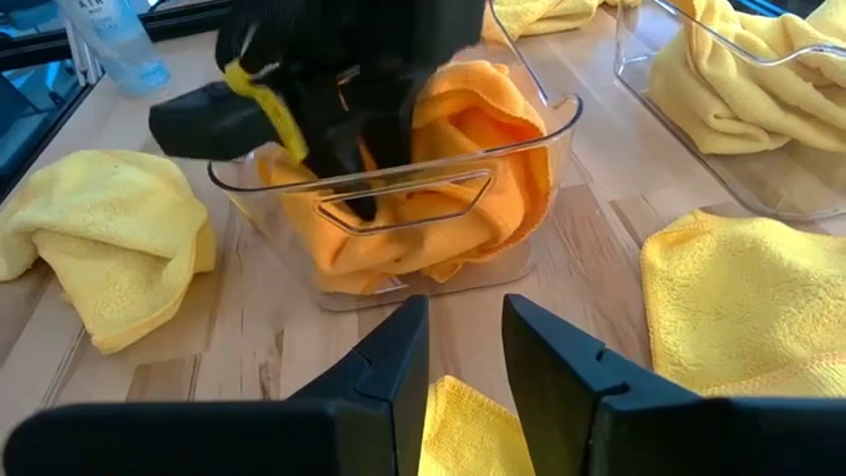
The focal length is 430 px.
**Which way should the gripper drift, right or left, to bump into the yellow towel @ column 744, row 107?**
right

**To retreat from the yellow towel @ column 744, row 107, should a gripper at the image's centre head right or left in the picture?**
left

